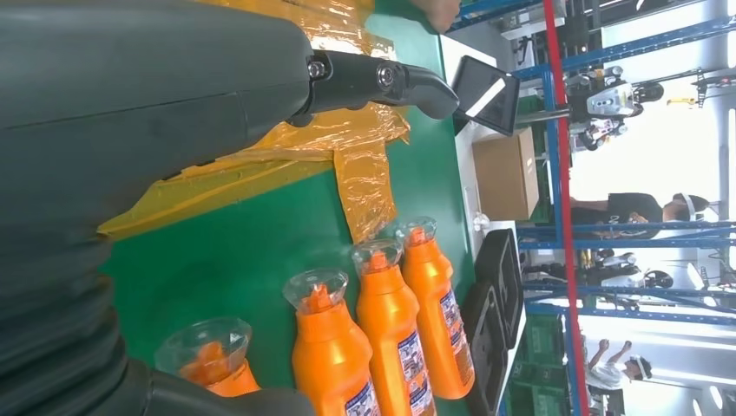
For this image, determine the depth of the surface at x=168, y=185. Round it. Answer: approx. 30 centimeters
